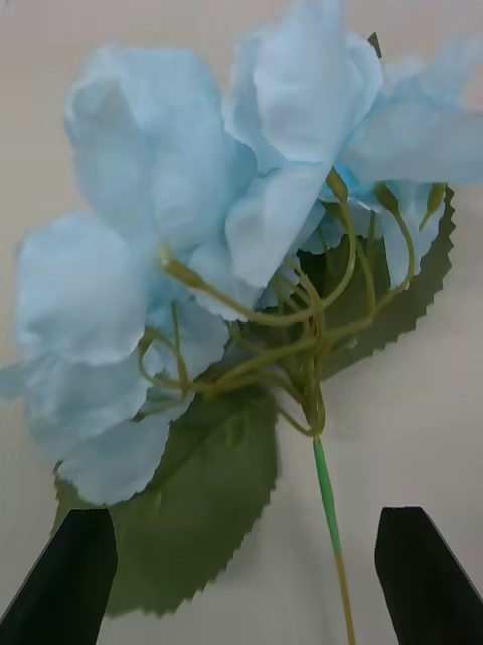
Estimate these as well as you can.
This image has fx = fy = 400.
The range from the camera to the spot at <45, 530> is 20.1 cm.
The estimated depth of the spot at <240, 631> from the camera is 18.1 cm.
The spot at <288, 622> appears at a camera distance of 17.6 cm.
